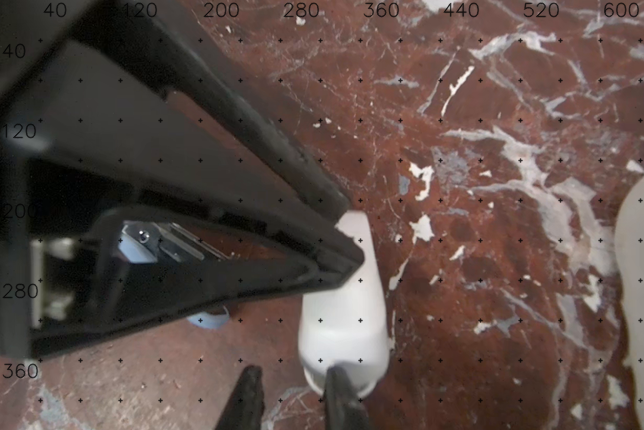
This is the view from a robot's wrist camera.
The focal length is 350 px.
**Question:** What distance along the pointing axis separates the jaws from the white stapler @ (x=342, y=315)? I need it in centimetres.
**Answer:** ~1.0 cm.

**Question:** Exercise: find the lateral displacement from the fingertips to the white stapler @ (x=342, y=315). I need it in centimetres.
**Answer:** 1.6 cm to the right.

